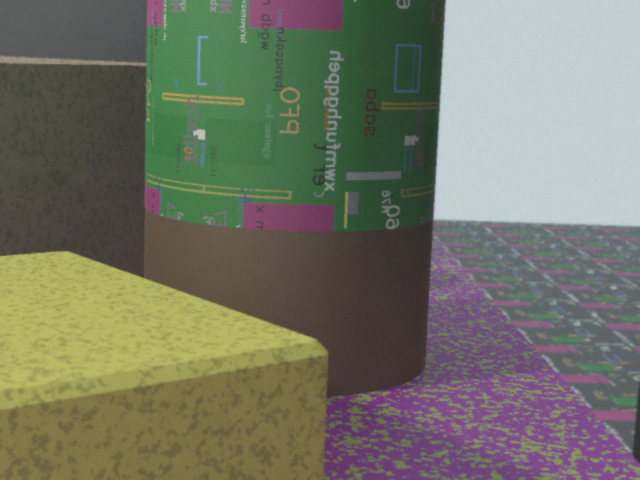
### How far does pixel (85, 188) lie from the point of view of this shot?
35.4cm or so.

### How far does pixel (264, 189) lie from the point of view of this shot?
26.1cm or so.

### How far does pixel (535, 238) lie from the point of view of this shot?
449.5cm or so.

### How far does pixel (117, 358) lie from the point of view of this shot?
17.4cm or so.

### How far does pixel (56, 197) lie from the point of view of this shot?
34.1cm or so.

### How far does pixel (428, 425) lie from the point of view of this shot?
25.2cm or so.

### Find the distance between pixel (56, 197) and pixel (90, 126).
Close to 2.7cm.

